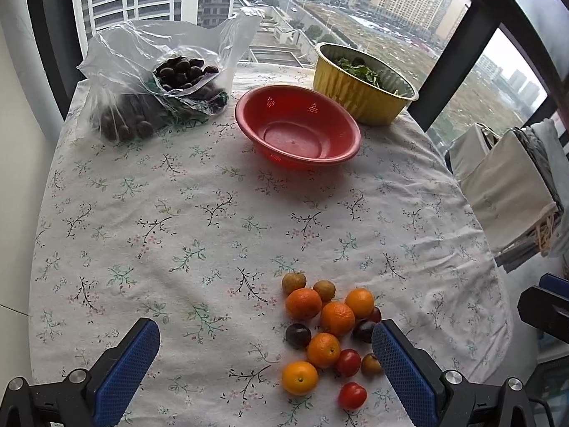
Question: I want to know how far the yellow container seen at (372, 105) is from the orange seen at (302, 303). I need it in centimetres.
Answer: 40.7

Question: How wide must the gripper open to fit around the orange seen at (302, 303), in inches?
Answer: 1.5

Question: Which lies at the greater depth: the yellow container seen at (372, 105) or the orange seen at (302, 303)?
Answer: yellow container

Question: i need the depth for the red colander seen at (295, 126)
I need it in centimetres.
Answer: 42.4

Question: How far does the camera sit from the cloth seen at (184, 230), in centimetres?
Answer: 31.1

